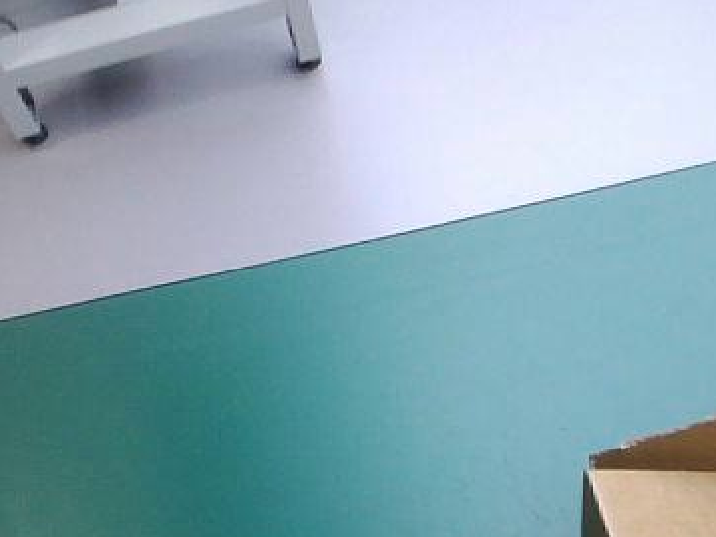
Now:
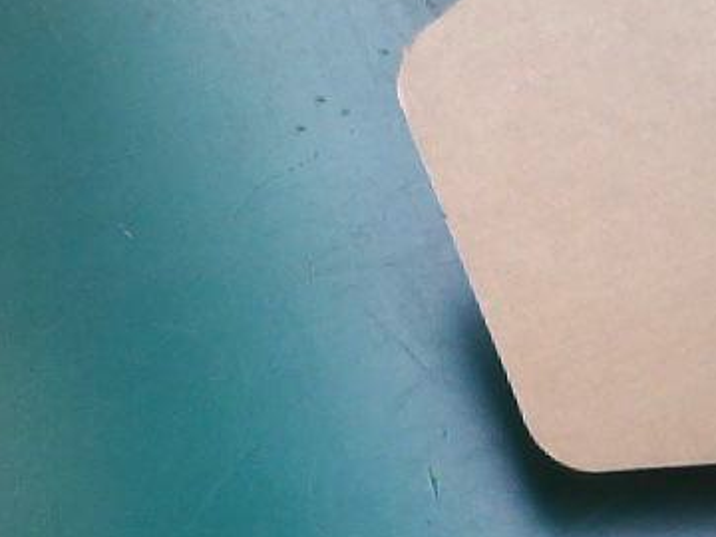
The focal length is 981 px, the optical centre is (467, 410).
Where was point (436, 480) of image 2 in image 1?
out of view
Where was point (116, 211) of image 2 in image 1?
out of view
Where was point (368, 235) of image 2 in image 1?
out of view
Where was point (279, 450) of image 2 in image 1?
out of view
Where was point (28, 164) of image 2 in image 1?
out of view
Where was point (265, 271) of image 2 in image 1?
out of view
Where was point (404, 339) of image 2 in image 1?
out of view
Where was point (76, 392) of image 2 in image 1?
out of view
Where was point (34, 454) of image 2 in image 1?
out of view
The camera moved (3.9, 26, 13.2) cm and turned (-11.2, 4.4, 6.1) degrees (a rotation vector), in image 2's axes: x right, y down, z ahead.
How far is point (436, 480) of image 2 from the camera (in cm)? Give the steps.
Match in image 1: out of view, so can't triangulate
Depth by eye ≈ 29.4 cm
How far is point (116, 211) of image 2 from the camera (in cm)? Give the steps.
Match in image 1: out of view, so can't triangulate
Depth by eye ≈ 33.6 cm
